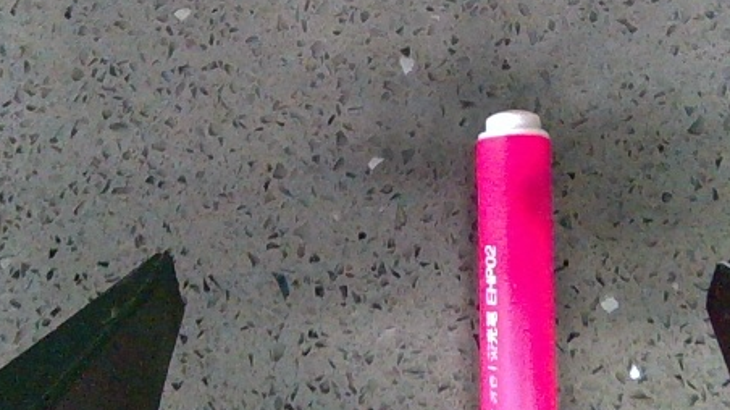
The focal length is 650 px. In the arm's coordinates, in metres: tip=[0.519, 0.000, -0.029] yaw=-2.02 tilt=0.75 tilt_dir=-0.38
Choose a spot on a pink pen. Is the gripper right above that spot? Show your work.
Pink pen: at (516, 317)
Where the gripper would land: (428, 275)
Offset right in the image: about 0.017 m
Offset up in the image: about -0.007 m
Image right, in the arm's axes = (cos(yaw), sin(yaw)) = (cos(-2.02), sin(-2.02)) = (-0.434, -0.901)
Image up, in the arm's axes = (-sin(yaw), cos(yaw)) = (0.901, -0.434)
Move = offset right * image right + offset up * image up = 0.017 * (-0.434, -0.901) + (-0.007) * (0.901, -0.434) = (-0.014, -0.012) m
Target = tip + move = (0.519, 0.000) + (-0.014, -0.012) = (0.505, -0.012) m
Distance to move = sqrt((-0.014)^2 + (-0.012)^2) = 0.018 m
Lined up (within 0.02 m)? 0.018 < 0.02, so yes
